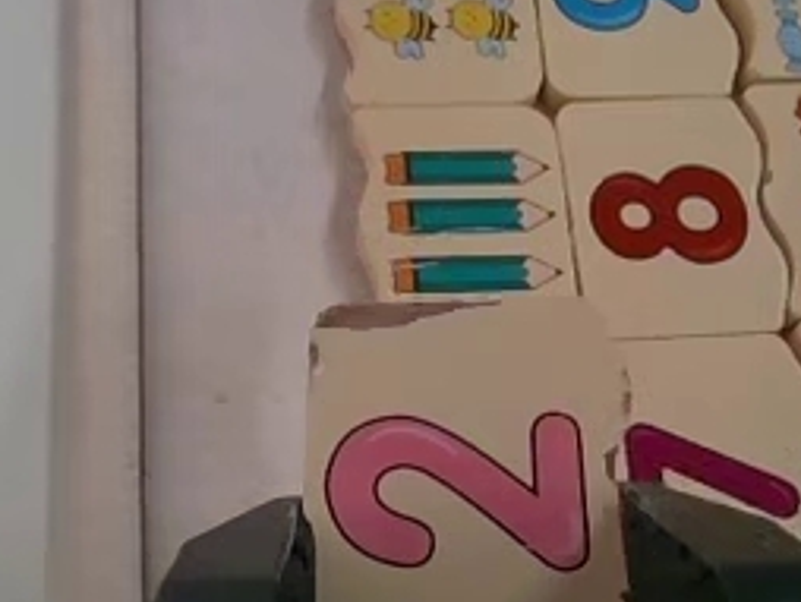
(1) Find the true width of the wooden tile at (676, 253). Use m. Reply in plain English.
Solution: I'd put it at 0.026 meters.
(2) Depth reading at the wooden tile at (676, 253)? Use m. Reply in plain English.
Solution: Depth: 0.162 meters.
